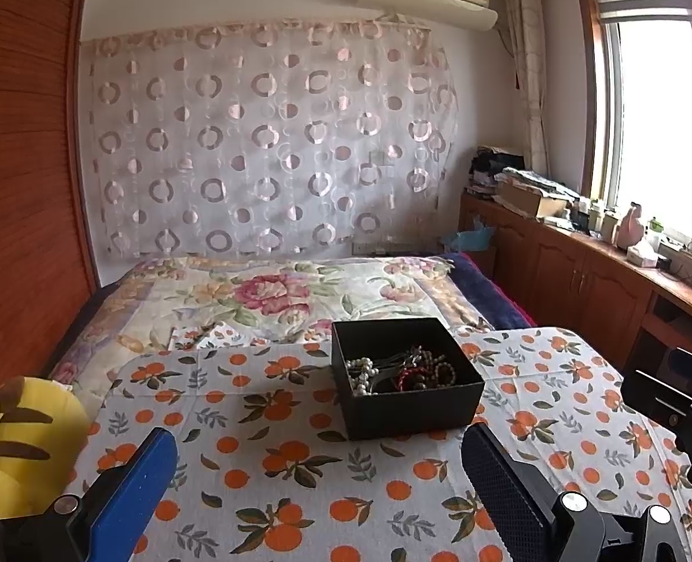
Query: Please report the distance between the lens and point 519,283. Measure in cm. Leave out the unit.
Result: 181.3
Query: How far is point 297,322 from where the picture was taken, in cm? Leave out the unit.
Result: 105.1
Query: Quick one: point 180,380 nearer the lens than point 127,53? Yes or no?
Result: yes
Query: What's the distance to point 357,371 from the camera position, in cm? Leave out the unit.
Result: 37.7
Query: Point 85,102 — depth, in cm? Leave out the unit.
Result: 154.6
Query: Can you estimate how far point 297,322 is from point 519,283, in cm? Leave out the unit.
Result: 135.4
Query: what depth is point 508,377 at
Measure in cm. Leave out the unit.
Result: 40.1
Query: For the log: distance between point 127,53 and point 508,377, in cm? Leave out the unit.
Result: 240.7
